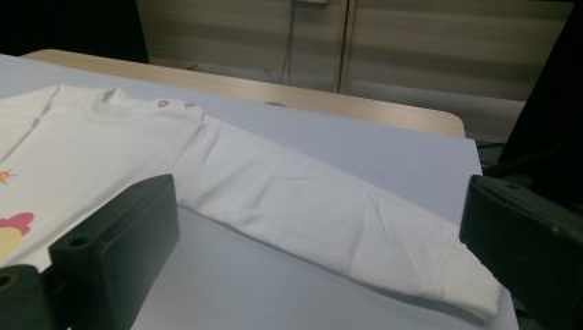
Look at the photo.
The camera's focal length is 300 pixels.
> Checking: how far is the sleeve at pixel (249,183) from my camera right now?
The image puts the sleeve at pixel (249,183) at a depth of 26.2 cm.
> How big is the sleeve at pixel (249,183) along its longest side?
In real life, the sleeve at pixel (249,183) is about 27.3 cm long.
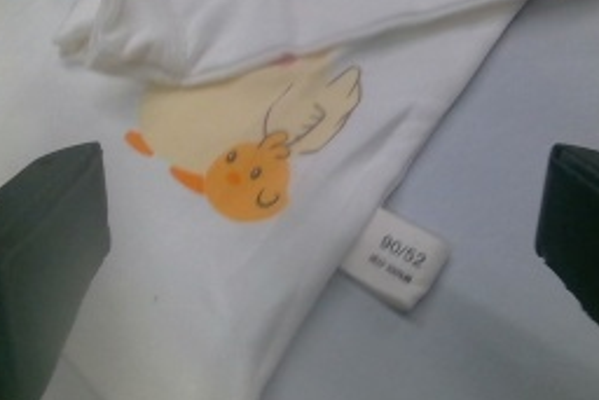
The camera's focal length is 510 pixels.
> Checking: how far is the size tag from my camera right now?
The image puts the size tag at a depth of 14.3 cm.
